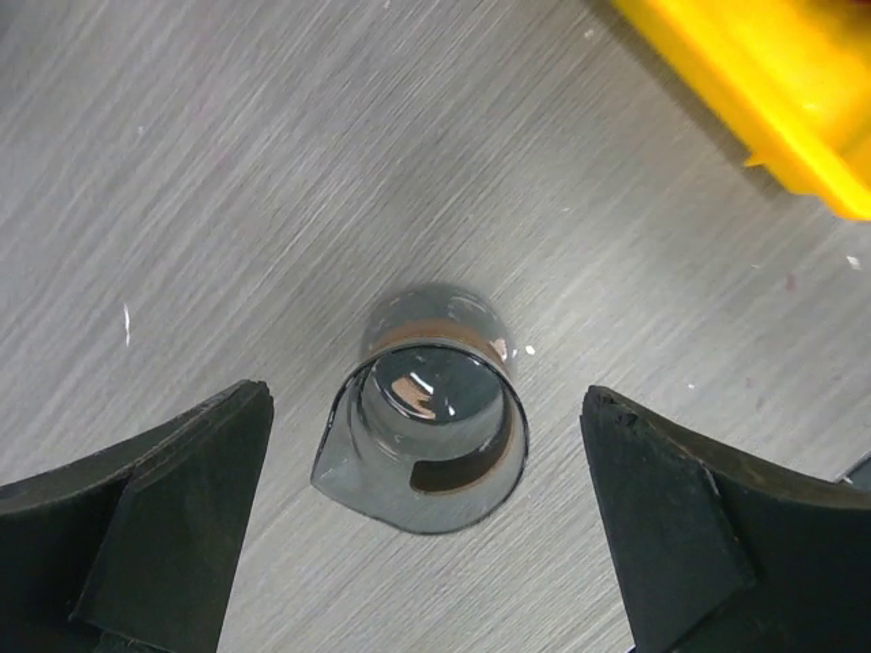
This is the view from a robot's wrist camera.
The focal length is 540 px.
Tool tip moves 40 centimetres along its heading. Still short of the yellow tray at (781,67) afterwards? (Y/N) N.
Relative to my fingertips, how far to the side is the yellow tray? 18.5 centimetres right.
